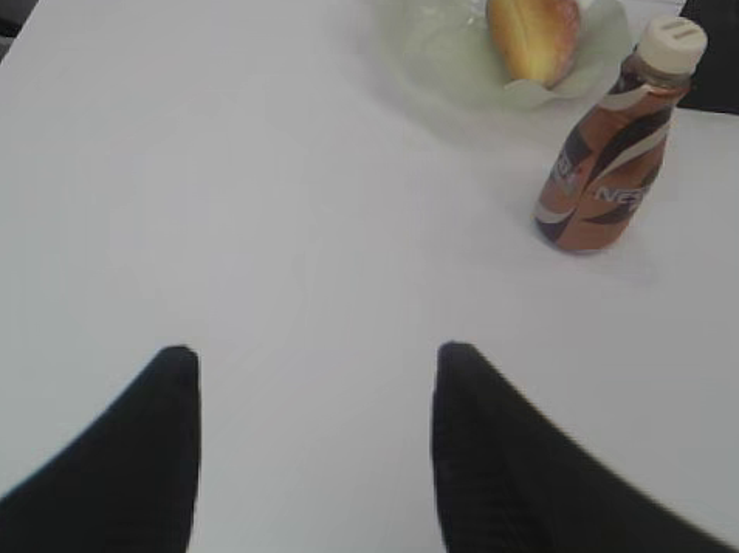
What would you say the width of the bottle at 612,138 is? Use centimeters. Answer: 5.2 centimetres
What is the real-world size of the bottle at 612,138 at its longest? Use centimeters. Answer: 16.6 centimetres
